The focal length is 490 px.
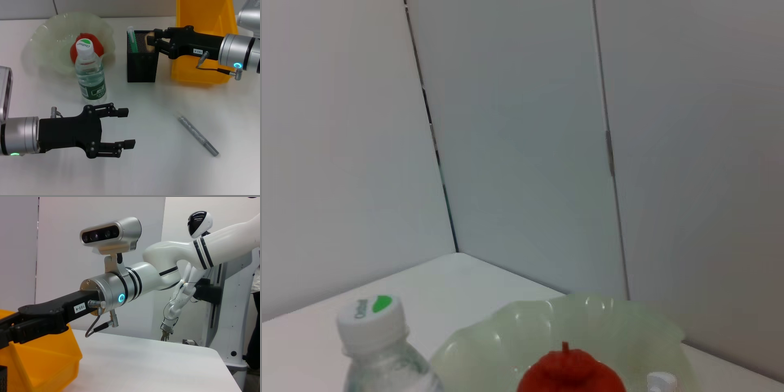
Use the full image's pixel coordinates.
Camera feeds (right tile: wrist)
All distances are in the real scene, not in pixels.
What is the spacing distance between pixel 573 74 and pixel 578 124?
0.052 meters

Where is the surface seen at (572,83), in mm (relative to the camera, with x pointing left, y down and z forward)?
(-47, -121, 529)

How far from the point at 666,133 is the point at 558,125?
0.496 ft

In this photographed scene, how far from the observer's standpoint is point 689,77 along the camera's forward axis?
0.416 metres

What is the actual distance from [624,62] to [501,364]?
30.6 centimetres

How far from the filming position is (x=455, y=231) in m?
0.873

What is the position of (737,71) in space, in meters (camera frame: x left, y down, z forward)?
(-0.160, -0.096, 0.382)

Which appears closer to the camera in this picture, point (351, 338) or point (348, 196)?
point (351, 338)

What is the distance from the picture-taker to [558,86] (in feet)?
1.796

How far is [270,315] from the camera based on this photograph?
735mm

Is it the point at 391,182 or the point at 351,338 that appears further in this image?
the point at 391,182

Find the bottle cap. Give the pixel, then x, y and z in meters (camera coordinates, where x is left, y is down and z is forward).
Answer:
[371,321], at (0.075, 0.059, 0.236)

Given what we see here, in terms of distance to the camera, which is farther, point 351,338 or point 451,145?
point 451,145

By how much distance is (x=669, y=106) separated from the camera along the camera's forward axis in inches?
17.31

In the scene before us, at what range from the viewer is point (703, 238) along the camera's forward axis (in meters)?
0.449

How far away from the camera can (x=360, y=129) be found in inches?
30.14

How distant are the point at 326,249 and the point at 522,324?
41.0 cm

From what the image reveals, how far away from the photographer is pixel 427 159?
830mm
